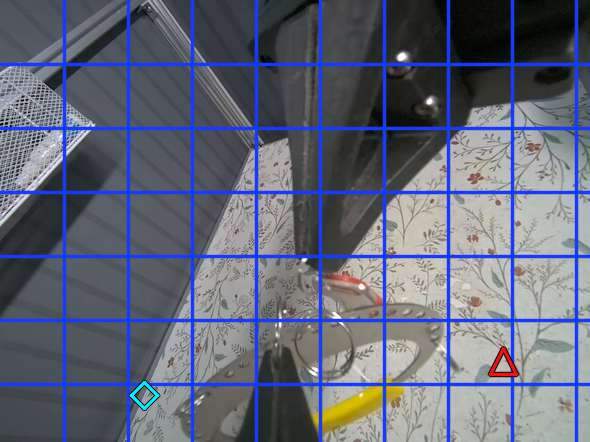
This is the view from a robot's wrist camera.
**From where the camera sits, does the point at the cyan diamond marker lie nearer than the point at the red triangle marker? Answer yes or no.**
no

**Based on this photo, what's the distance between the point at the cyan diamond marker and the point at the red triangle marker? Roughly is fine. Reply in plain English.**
I get 59cm.

